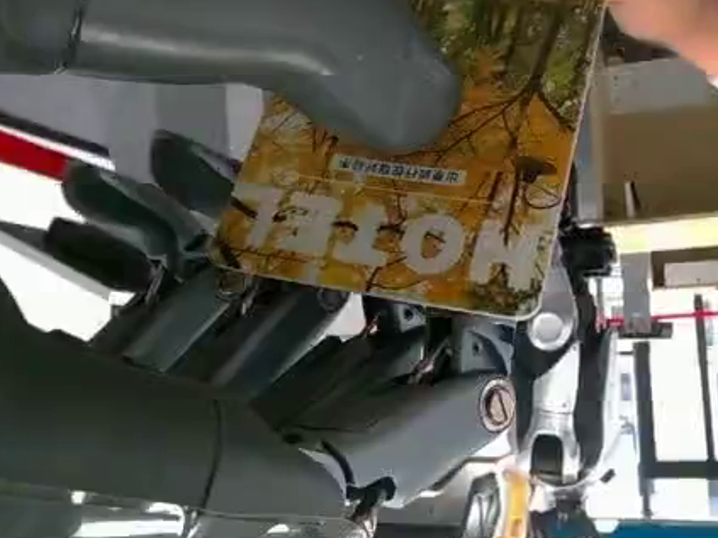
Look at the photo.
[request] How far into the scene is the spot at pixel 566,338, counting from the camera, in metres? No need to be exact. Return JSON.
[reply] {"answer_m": 1.6}
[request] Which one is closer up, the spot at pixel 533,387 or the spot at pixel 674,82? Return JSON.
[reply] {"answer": "spot at pixel 533,387"}
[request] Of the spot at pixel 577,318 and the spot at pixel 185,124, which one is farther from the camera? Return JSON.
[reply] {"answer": "spot at pixel 577,318"}
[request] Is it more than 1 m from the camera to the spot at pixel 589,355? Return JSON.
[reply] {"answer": true}
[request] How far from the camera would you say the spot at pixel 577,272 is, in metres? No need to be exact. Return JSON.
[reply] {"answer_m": 1.7}
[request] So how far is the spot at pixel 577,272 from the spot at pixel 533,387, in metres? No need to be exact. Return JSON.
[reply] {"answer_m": 0.3}
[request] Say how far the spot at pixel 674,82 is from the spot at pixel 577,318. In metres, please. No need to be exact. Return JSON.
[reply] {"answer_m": 1.5}
